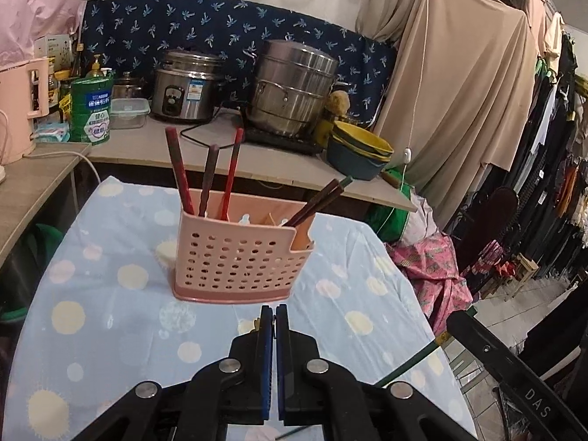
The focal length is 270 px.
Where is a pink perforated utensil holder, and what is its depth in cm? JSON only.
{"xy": [230, 261], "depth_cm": 33.3}
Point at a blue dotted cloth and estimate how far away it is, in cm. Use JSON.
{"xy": [106, 324], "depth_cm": 28.8}
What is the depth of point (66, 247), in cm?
34.8
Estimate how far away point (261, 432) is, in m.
0.254
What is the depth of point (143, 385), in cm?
6.5
